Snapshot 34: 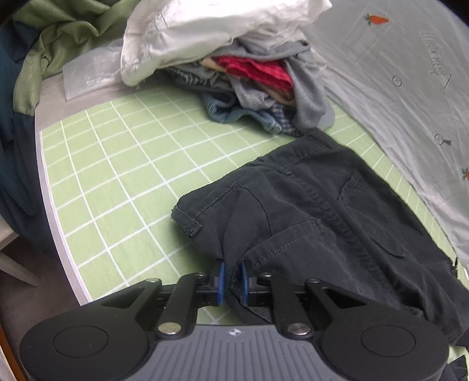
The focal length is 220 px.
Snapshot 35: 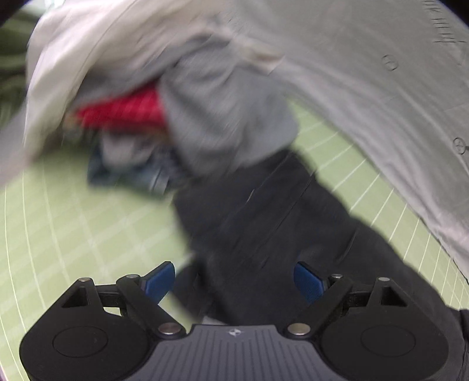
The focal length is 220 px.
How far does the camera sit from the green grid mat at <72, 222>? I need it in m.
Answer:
0.213
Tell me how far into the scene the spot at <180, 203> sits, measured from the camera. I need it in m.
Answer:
0.218
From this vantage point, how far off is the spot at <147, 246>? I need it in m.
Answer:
0.215
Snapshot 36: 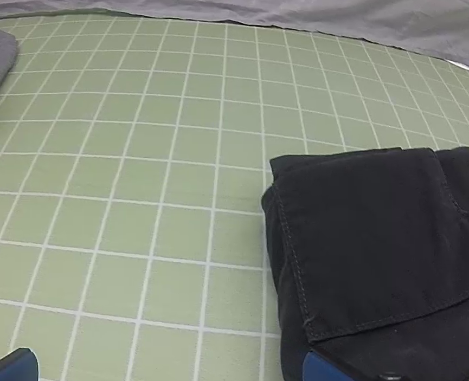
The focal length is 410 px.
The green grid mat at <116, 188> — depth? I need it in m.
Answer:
0.309
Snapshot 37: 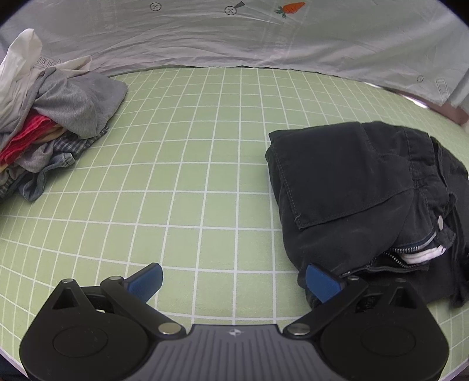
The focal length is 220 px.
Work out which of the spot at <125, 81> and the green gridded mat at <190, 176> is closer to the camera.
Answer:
green gridded mat at <190, 176>
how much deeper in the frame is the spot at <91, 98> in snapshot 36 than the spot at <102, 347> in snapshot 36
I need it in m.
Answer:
0.167
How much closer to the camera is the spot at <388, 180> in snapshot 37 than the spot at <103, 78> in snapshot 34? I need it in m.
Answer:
0.143
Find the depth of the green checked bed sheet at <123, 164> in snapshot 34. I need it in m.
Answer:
0.246
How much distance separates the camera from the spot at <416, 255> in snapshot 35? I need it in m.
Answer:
0.256
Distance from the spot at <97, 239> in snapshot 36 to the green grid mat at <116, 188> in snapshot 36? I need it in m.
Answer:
0.050
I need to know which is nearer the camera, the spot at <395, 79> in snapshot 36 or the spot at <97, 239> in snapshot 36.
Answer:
spot at <97, 239> in snapshot 36
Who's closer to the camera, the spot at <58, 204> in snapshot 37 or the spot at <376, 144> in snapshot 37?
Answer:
spot at <376, 144> in snapshot 37
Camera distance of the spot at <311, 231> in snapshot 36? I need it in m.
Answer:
0.232
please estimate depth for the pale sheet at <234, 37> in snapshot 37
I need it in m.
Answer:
0.419
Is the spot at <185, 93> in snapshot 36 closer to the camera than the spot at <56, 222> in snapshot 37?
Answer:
no
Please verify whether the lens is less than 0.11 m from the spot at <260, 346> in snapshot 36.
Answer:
no
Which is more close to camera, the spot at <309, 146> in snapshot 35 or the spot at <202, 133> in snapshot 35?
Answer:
spot at <202, 133> in snapshot 35
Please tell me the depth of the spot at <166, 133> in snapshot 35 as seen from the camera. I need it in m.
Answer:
0.220
